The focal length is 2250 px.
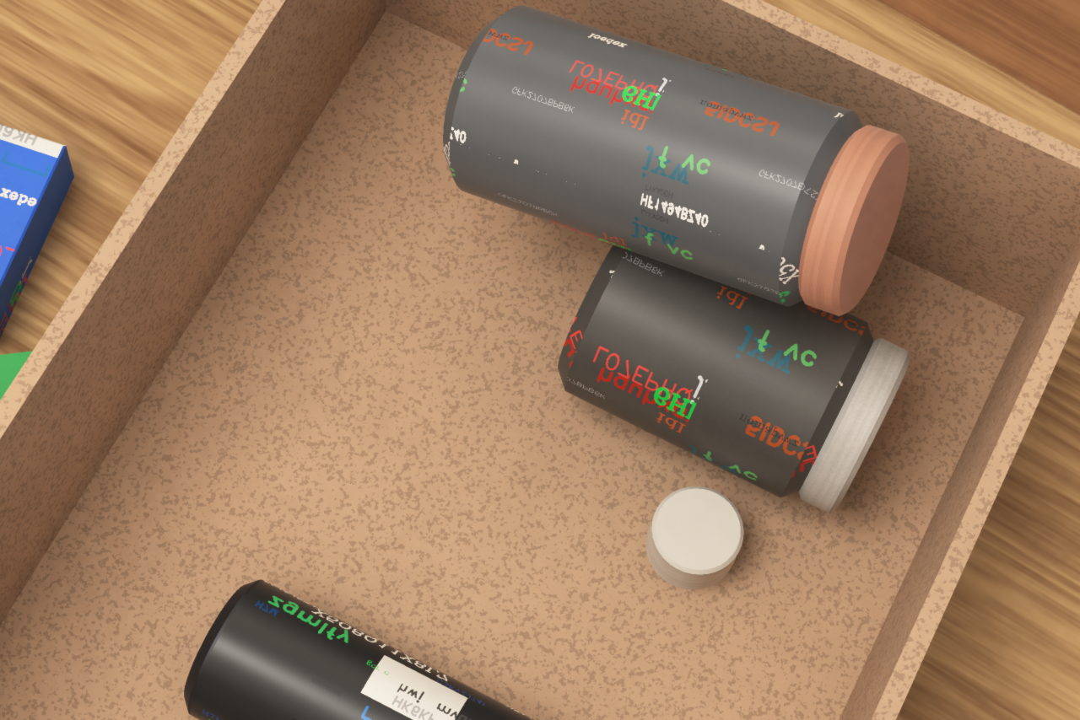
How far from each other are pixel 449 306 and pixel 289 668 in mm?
176

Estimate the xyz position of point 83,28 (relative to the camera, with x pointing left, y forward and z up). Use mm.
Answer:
(185, 914, 135)

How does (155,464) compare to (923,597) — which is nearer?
(923,597)

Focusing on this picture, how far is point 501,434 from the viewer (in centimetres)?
85.7

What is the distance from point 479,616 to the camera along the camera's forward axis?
830 mm

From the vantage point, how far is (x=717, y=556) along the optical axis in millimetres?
822

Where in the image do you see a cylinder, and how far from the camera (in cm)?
(694, 538), 82.4 cm

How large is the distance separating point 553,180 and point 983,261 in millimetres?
192

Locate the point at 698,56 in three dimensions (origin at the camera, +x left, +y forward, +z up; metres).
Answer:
(-0.059, 0.840, 0.113)

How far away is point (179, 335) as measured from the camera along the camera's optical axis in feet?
2.820

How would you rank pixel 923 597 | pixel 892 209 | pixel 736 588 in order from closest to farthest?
pixel 923 597
pixel 892 209
pixel 736 588

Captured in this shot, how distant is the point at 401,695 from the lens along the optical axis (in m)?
0.764

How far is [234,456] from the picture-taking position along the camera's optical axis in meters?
0.847

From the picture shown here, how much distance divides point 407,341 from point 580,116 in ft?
0.467

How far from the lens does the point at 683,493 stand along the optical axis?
830 mm

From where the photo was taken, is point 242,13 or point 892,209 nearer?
point 892,209

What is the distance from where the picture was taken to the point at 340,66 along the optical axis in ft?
2.944

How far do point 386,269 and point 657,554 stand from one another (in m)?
0.158
